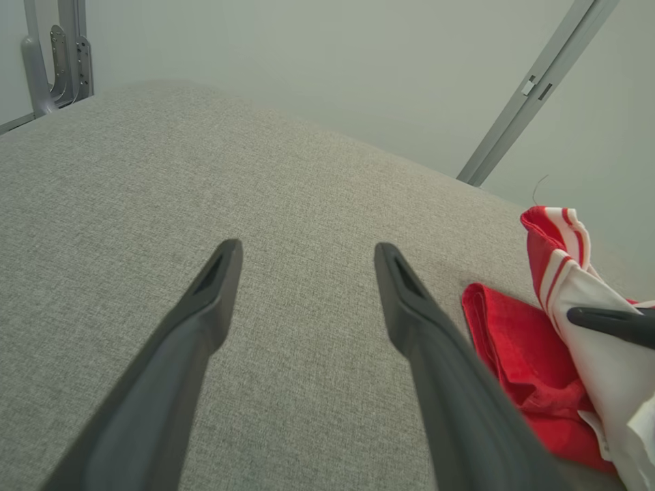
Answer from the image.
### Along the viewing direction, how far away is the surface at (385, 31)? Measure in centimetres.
I'd estimate 58.8 centimetres.

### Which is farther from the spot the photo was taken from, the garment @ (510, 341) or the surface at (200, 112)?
My answer is the surface at (200, 112).

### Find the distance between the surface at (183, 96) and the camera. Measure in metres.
It's roughly 0.367 metres from the lens.

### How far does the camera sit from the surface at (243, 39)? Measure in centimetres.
Roughly 59.5 centimetres.

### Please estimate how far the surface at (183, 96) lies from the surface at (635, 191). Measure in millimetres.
Somewhere around 948 millimetres.

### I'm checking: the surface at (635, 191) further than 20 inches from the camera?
Yep.

